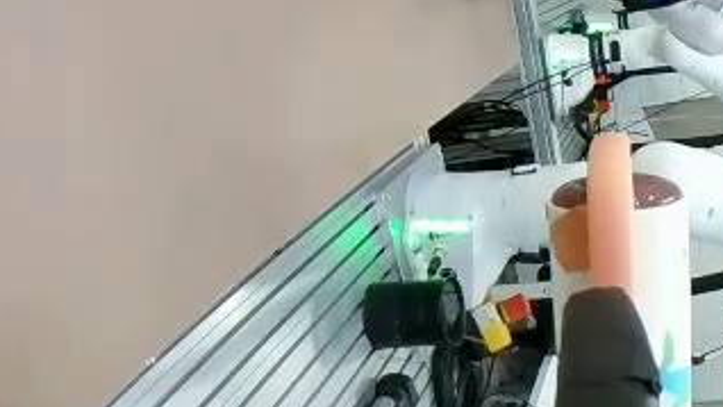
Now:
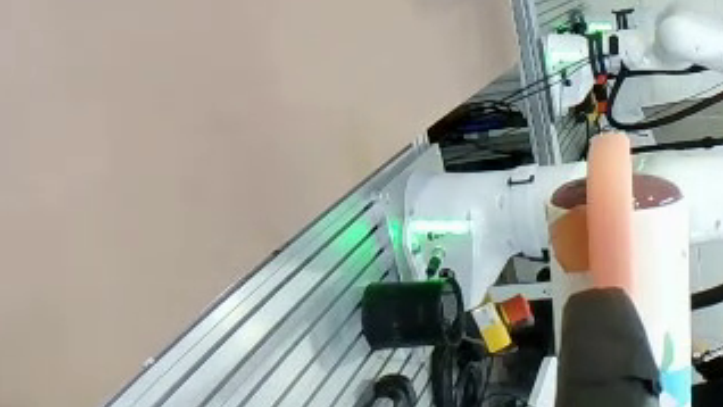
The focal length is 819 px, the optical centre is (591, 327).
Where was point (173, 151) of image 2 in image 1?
[176, 151]
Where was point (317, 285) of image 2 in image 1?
[318, 285]
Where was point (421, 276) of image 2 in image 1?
[422, 275]
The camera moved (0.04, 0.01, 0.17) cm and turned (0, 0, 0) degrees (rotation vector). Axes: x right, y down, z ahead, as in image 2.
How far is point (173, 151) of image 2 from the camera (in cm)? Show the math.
In image 1: (176, 151)
Lens distortion: too large to triangulate
Estimated depth ~ 38.4 cm
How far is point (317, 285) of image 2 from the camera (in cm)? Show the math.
In image 1: (318, 285)
Lens distortion: too large to triangulate
Estimated depth ~ 83.2 cm
